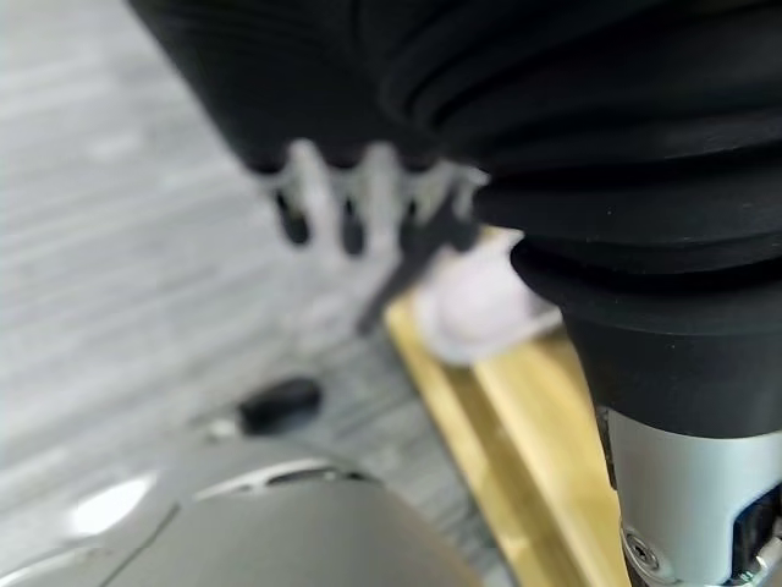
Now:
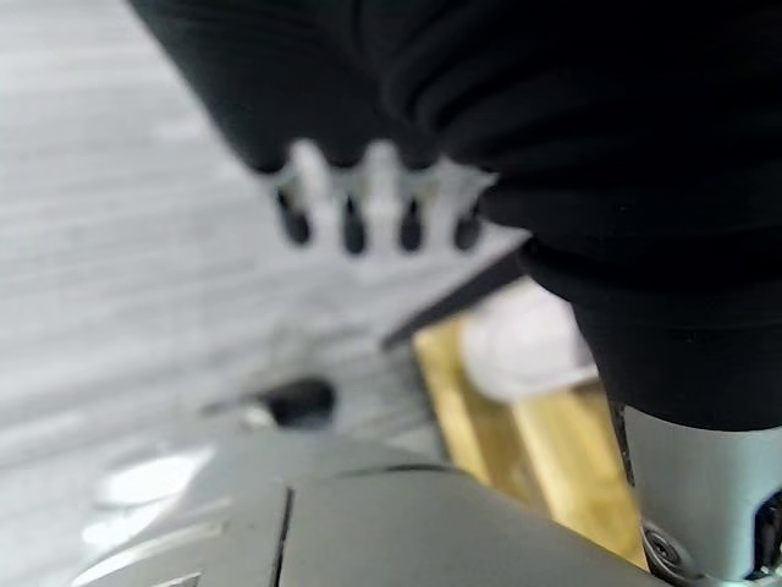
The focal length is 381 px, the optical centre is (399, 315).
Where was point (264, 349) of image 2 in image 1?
[239, 354]
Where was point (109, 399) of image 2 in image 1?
[92, 428]
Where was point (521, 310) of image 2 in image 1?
[470, 271]
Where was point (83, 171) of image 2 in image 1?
[24, 206]
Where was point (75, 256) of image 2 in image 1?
[31, 293]
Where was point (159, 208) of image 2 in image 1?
[108, 230]
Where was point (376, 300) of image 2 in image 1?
[345, 287]
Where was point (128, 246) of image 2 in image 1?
[84, 274]
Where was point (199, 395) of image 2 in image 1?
[182, 410]
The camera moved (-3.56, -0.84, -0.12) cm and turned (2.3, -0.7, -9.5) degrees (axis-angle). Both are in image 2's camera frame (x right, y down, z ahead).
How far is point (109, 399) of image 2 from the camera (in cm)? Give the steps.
In image 1: (92, 428)
Lens distortion: small
Corrected for the turn = (92, 428) rotated by (-2.3, 0.7, 9.5) degrees = (81, 391)
Disparity in x = 81 - 109 = -28 px
Pixels from centre = 81 - 399 = -318 px
Depth = (focal length * move right - pixels from centre * move ahead) / disparity = (381 * (-3.56) - (-318) * (-0.12)) / (-28) = (-1356.36 - 38.16) / (-28) = -1394.52 / (-28) = 49.8 cm
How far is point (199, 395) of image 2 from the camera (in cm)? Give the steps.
In image 1: (182, 410)
Lens distortion: small
Corrected for the turn = (182, 410) rotated by (-2.3, 0.7, 9.5) degrees = (172, 389)
Disparity in x = 172 - 199 = -27 px
Pixels from centre = 172 - 399 = -227 px
Depth = (focal length * move right - pixels from centre * move ahead) / disparity = (381 * (-3.56) - (-227) * (-0.12)) / (-27) = (-1356.36 - 27.24) / (-27) = -1383.6 / (-27) = 51.2 cm
